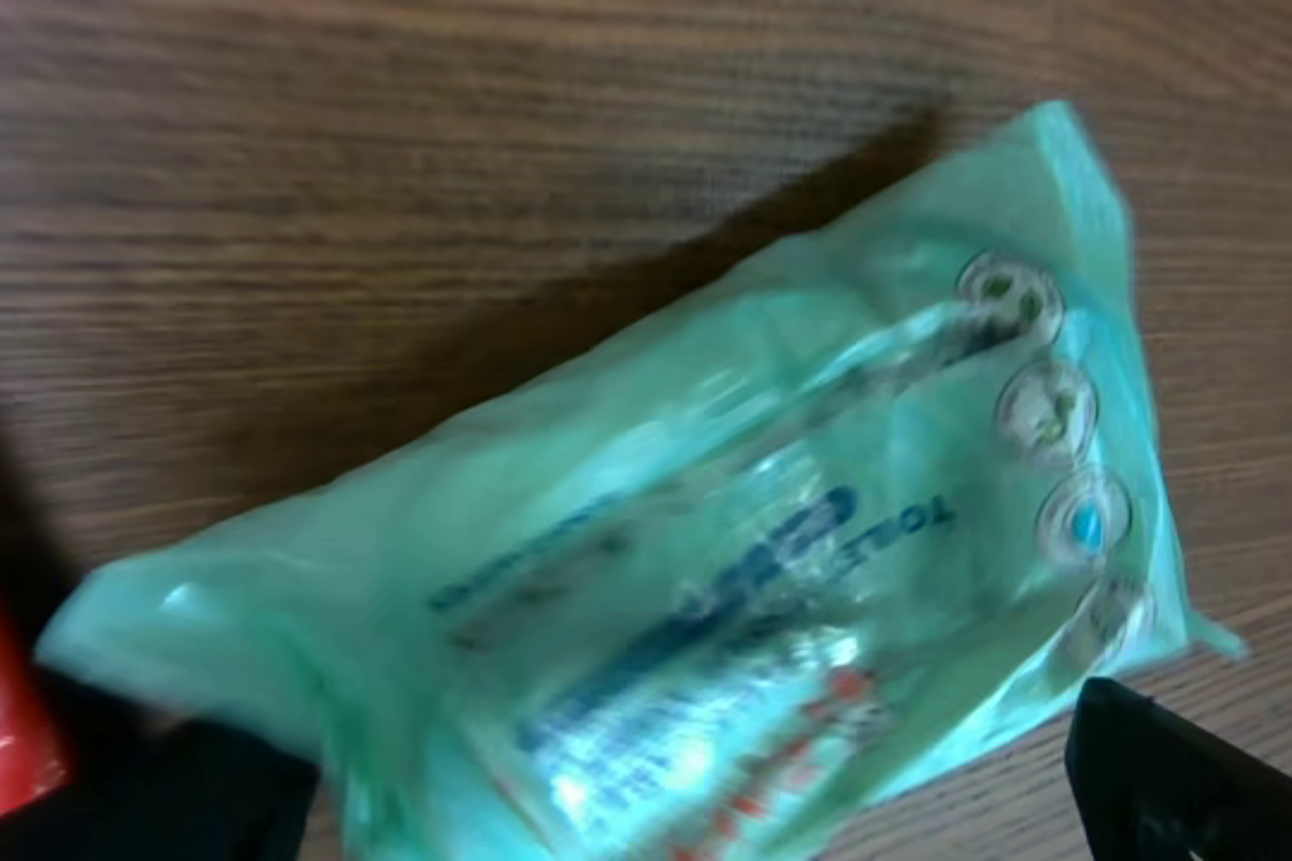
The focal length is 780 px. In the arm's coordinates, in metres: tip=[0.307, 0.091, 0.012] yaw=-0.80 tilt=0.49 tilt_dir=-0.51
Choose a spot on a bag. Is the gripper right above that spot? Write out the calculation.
Bag: pixel (738, 575)
Spot straight below the gripper: (694, 712)
Error right in the picture ≈ 0.003 m
Error up in the picture ≈ 0.020 m
Picture right, in the arm's axes = (cos(yaw), sin(yaw)) = (cos(-0.80), sin(-0.80)) = (0.697, -0.717)
Picture up, in the arm's axes = (-sin(yaw), cos(yaw)) = (0.717, 0.697)
Move = error right × picture right + error up × picture up = 0.003 × (0.697, -0.717) + 0.020 × (0.717, 0.697) = (0.016, 0.012) m
Goal = tip + move = (0.307, 0.091) + (0.016, 0.012) = (0.323, 0.103) m
Length of the move = √(0.016² + 0.012²) = 0.02000 m
Lined up (within 0.02 m)? 0.02000 ≥ 0.02, so no
